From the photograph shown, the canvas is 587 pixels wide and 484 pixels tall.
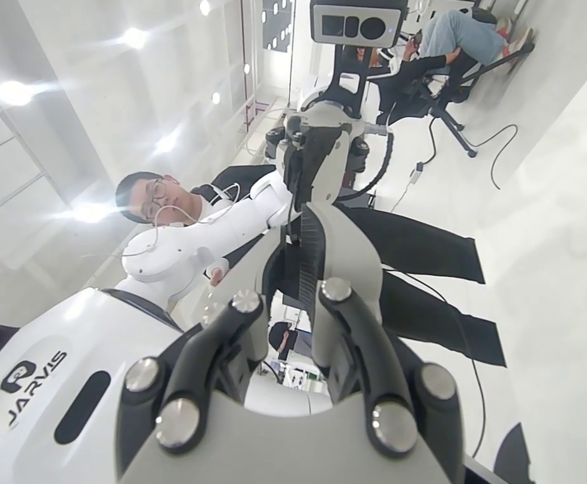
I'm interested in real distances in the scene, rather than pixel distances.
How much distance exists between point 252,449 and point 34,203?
14.929ft

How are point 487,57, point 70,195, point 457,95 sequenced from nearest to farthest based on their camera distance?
point 487,57
point 457,95
point 70,195

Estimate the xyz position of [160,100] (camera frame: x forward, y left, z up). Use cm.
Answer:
(425.1, 208.2, 223.3)

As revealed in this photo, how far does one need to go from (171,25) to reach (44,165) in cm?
263.9

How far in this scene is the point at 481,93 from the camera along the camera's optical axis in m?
2.16

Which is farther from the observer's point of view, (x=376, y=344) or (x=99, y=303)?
(x=99, y=303)

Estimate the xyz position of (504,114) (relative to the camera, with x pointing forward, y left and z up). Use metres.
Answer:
(1.790, -1.352, 0.822)

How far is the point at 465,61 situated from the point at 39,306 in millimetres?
5306

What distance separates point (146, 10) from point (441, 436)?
17.143 feet

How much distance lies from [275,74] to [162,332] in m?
7.07

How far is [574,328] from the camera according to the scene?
0.30m

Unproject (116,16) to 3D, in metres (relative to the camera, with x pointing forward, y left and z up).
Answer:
(3.351, 2.237, 2.856)

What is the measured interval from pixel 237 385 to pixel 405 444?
4.5 cm

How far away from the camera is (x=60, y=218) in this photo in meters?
3.65

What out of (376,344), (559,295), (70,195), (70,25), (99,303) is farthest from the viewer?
(70,195)

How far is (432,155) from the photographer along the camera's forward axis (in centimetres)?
294.3

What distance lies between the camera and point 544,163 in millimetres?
392

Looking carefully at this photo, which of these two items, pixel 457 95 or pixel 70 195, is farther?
pixel 70 195

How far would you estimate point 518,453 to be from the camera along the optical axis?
75.5 cm

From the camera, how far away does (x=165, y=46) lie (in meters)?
4.03

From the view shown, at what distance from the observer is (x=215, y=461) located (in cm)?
5.6

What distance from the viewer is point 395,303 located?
0.84 meters

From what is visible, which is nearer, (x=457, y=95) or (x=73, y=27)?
(x=457, y=95)
